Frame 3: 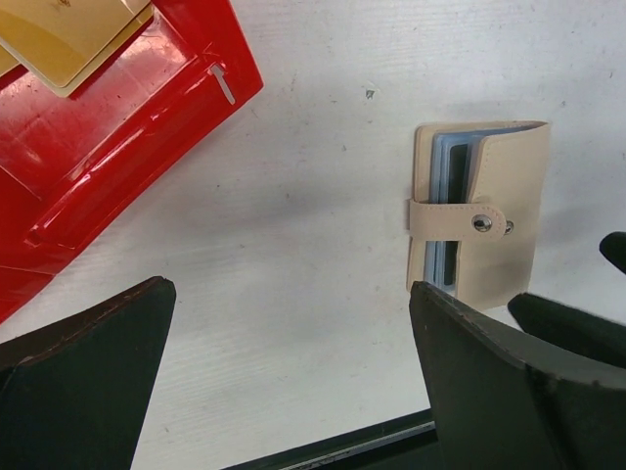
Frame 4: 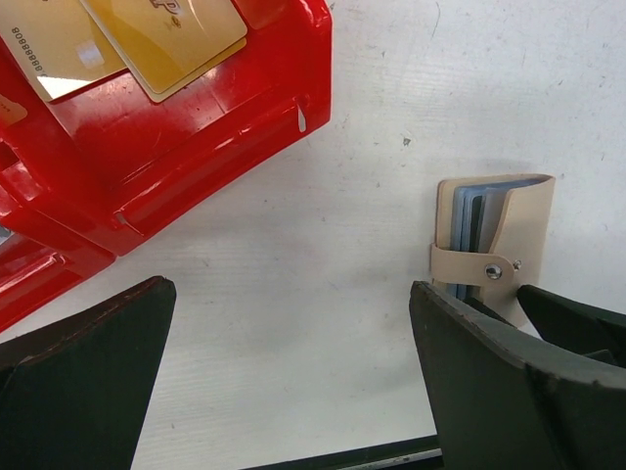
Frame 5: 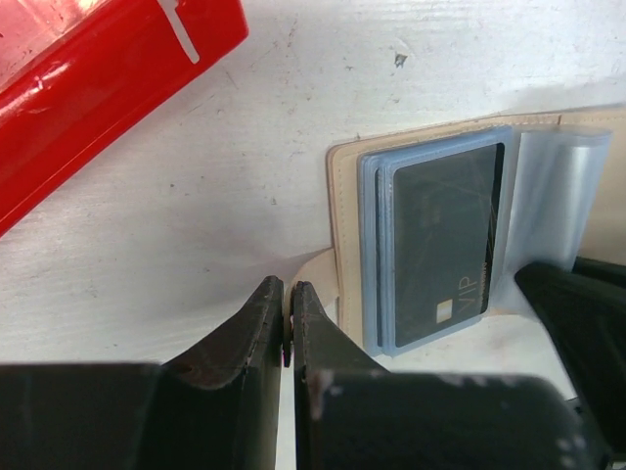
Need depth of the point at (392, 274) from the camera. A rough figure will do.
around 18 centimetres
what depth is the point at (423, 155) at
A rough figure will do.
around 17 centimetres
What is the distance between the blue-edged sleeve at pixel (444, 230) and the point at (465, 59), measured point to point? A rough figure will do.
around 7 centimetres
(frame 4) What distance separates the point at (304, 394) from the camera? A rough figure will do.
around 28 centimetres
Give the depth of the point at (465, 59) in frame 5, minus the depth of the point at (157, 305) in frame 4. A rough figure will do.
3 centimetres
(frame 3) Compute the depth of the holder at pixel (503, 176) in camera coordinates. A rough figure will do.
around 24 centimetres
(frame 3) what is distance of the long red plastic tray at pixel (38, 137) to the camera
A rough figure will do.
around 18 centimetres
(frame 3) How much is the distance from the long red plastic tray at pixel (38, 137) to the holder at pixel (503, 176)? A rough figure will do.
around 24 centimetres
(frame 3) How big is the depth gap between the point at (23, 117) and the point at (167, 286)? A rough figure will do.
around 3 centimetres
